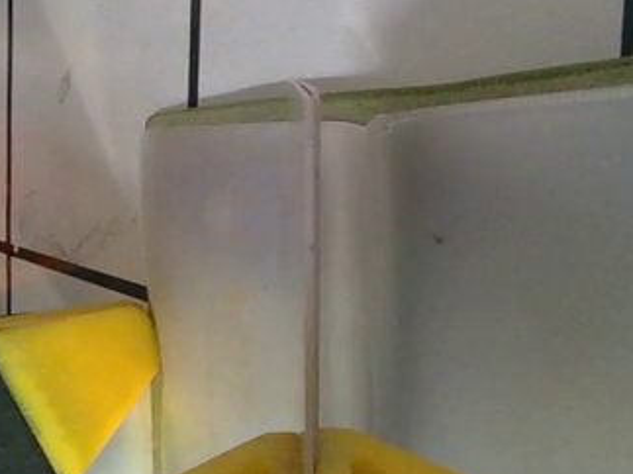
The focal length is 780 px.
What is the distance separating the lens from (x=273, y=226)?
5.12 inches

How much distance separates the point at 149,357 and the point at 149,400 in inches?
0.67

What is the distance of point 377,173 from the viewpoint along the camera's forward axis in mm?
116

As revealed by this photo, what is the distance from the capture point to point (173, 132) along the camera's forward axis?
0.546ft

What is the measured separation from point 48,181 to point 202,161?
0.095 m

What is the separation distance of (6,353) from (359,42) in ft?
0.297

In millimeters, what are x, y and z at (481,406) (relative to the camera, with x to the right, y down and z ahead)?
(23, 24, 111)

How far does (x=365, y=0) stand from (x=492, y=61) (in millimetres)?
29

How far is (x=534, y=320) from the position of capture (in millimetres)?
105

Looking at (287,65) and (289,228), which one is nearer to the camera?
(289,228)

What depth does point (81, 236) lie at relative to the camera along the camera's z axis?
0.214m

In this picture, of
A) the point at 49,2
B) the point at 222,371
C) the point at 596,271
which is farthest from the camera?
the point at 49,2

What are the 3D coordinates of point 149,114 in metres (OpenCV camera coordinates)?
(-0.041, -0.030, 0.186)

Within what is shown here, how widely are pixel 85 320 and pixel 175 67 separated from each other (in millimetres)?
61

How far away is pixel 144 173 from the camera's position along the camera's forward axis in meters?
0.184

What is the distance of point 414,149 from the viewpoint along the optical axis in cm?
11.5

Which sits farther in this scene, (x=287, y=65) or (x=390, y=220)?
(x=287, y=65)

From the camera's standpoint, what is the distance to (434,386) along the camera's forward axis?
0.381ft

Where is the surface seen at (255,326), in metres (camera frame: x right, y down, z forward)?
(-0.011, 0.015, 0.136)

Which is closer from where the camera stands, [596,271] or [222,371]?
[596,271]

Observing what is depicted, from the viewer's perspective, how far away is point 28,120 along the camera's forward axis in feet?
0.768

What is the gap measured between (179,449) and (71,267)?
0.074m

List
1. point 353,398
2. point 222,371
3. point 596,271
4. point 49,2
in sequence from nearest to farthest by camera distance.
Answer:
1. point 596,271
2. point 353,398
3. point 222,371
4. point 49,2
